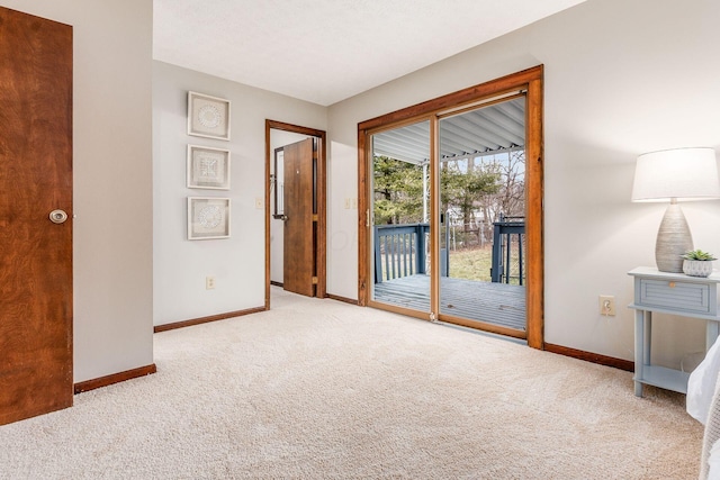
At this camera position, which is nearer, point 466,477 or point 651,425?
point 466,477

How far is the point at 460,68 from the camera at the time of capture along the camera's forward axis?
296 cm

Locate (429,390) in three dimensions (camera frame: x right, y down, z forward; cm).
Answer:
(36, 79, 191)

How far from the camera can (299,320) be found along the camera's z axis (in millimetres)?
3312

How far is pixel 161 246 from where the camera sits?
307 cm

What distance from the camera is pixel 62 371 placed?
1.72m

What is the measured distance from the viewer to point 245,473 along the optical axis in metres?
1.28

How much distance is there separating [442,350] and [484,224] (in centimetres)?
181

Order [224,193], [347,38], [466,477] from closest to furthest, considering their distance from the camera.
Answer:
[466,477]
[347,38]
[224,193]

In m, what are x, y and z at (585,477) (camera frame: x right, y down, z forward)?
(0.78, 0.82, 1.25)

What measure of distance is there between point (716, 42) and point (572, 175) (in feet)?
2.96

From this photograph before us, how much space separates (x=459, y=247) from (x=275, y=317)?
7.07 ft

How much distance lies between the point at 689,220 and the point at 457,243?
222 centimetres

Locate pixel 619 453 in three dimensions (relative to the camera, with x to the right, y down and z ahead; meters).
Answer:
(0.99, 0.81, 1.38)

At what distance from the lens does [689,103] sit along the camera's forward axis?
1.96 m

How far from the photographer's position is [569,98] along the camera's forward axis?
2.38 m

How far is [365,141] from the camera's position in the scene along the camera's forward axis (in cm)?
383

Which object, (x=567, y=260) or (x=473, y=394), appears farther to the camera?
(x=567, y=260)

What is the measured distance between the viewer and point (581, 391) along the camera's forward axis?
1.89 metres

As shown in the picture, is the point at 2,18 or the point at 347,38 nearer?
the point at 2,18

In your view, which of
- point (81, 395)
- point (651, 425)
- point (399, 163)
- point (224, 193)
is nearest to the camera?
point (651, 425)

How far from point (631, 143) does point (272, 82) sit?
2.96 meters

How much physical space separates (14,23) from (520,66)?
2.87 meters
